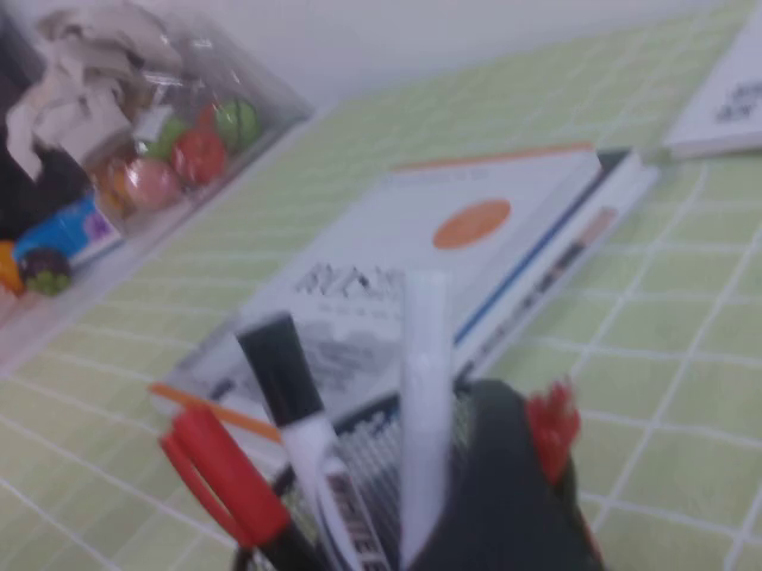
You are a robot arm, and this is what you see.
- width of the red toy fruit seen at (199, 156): 7.9 centimetres
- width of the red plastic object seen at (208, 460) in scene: 1.6 centimetres
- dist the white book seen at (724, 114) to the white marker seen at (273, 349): 35.2 centimetres
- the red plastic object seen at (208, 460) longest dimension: 4.0 centimetres
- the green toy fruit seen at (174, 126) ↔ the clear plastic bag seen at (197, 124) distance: 4.0 centimetres
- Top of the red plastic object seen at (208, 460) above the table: 13.4 centimetres
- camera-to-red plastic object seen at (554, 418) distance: 13.9 centimetres
